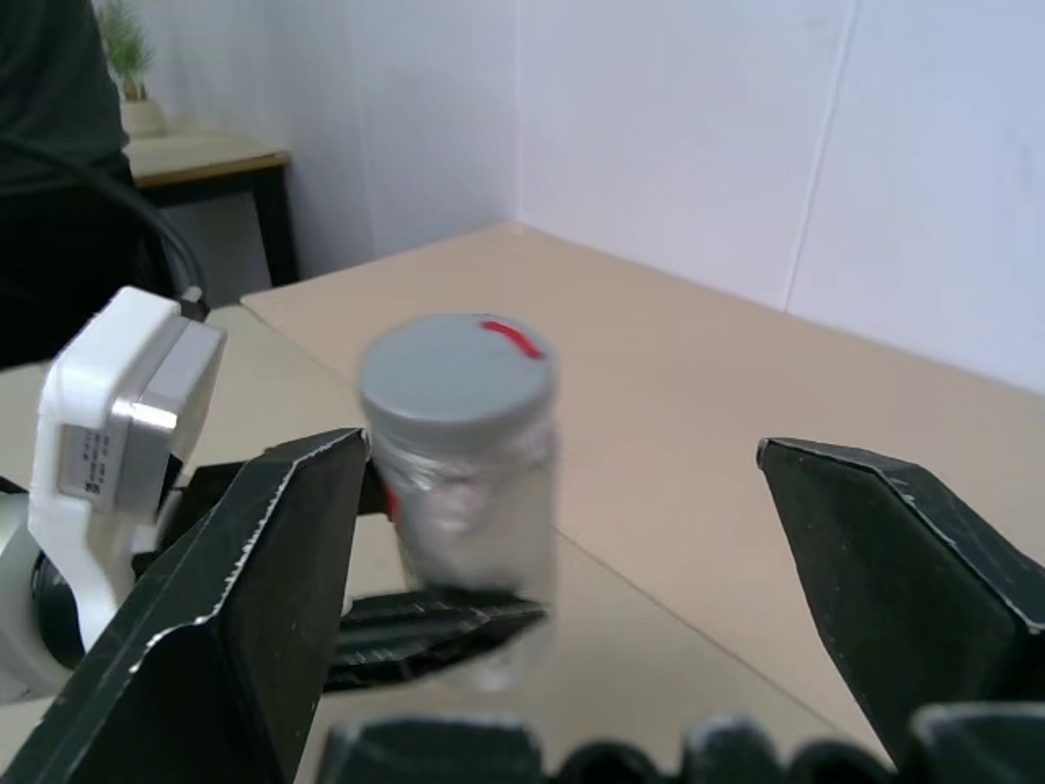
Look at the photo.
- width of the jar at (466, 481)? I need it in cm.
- about 4.2 cm
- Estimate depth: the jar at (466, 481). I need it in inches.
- about 5.8 in
